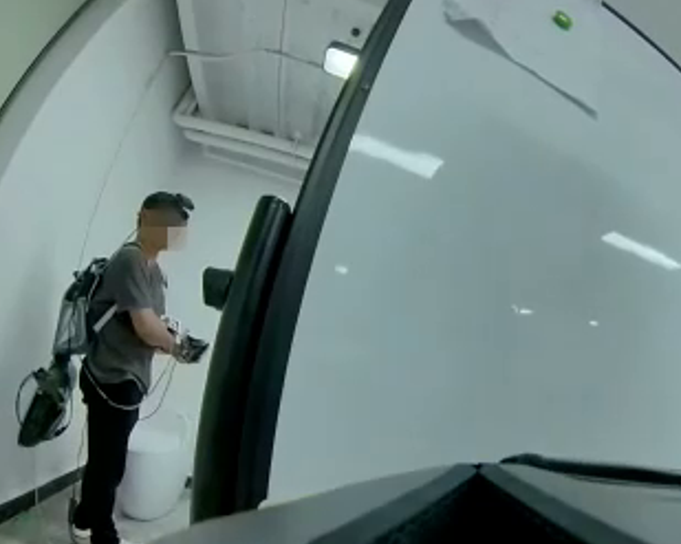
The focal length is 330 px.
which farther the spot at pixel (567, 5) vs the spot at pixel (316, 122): The spot at pixel (316, 122).
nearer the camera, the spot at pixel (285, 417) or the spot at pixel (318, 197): The spot at pixel (285, 417).
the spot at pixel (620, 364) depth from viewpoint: 0.201 m.
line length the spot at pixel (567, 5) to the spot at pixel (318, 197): 0.458 m.
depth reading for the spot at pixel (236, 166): 3.170 m.
